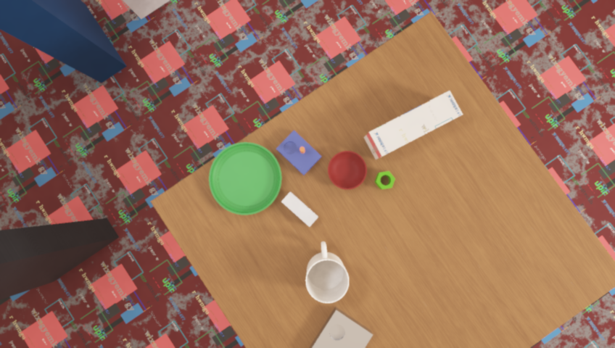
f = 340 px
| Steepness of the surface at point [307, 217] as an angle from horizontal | 0° |
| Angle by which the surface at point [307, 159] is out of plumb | 90° |
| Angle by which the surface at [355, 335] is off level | 0° |
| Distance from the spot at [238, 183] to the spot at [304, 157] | 167 mm |
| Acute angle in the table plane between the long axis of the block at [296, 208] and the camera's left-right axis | 42° |
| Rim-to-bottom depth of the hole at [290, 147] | 6 mm |
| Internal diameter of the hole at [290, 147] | 30 mm |
